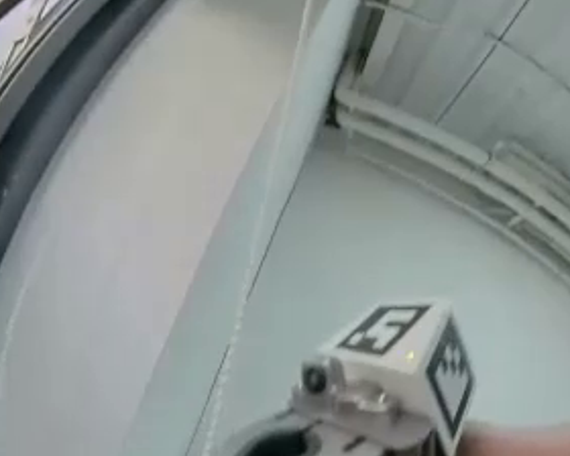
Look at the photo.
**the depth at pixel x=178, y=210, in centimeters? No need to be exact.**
30

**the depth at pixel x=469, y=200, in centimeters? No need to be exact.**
223

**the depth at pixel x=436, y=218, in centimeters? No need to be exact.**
218

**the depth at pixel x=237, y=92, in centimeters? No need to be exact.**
37

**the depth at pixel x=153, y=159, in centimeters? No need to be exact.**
33

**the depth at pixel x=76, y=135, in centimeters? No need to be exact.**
33

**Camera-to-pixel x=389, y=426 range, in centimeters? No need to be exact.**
13

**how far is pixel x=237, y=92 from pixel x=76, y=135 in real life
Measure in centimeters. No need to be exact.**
20

